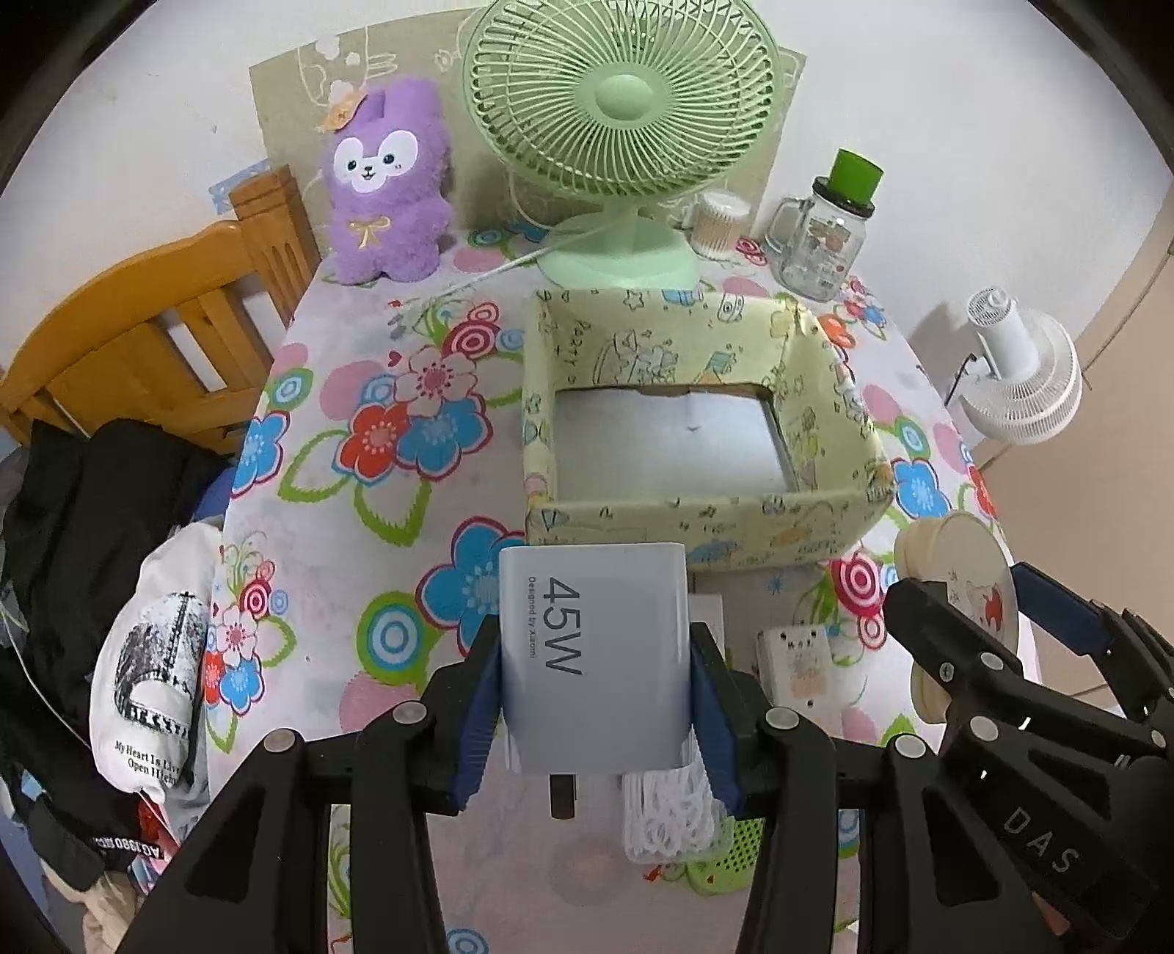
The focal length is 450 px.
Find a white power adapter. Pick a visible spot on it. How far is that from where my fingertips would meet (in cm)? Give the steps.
Where the fingertips would meet: pixel (590, 629), depth ≈ 13.1 cm
White power adapter: pixel (593, 621), depth ≈ 9.9 cm
Forward = object depth - fingertip depth = 9.9 - 13.1 = -3.2 cm
Right of the fingertips ≈ 0.1 cm
Down from the fingertips ≈ -1.0 cm
Distance = √(forward² + right² + down²) = √((-3.2)² + 0.1² + (-1.0)²) = 3.4 cm
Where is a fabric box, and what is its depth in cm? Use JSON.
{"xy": [662, 343], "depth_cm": 28.6}
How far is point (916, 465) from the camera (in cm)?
34.4
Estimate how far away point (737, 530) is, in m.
0.21
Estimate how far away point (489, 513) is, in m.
0.29
